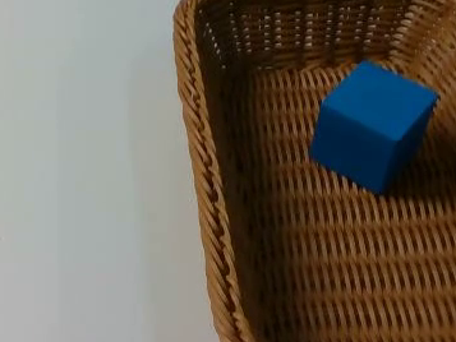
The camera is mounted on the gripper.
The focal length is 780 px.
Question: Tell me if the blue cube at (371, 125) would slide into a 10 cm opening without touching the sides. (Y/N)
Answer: Y

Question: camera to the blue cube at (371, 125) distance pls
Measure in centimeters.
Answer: 45.8 cm

